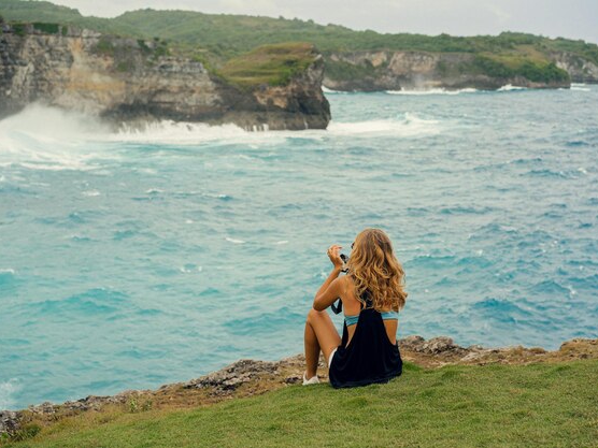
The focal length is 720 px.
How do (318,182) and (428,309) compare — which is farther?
(318,182)

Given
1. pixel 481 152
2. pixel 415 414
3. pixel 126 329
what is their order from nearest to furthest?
pixel 415 414 < pixel 126 329 < pixel 481 152

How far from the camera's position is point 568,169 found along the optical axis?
47.4 meters

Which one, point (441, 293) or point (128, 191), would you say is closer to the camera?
point (441, 293)

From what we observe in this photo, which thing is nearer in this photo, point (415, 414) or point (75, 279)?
point (415, 414)

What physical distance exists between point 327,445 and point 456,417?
160cm

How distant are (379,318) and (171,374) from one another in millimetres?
11537

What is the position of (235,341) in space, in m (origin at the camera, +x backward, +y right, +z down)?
(-21.54, -1.91, 3.50)

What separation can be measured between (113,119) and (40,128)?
18.9 ft

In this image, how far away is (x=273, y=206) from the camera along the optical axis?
124 feet

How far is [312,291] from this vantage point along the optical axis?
25.4 metres

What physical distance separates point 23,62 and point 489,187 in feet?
117

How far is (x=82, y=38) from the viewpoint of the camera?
5725cm

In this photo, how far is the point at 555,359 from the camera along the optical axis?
1186 cm

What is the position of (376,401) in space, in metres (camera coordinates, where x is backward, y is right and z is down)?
(-8.87, 0.96, 2.19)

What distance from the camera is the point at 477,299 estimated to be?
24169 mm

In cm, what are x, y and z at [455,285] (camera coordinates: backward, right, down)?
(-2558, 558, 218)

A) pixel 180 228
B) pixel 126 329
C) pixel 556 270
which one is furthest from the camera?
pixel 180 228

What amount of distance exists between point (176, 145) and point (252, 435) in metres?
50.8

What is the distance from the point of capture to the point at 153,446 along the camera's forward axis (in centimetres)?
861

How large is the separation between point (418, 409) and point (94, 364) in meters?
13.3

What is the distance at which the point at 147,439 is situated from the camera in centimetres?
888

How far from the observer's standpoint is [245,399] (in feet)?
34.8
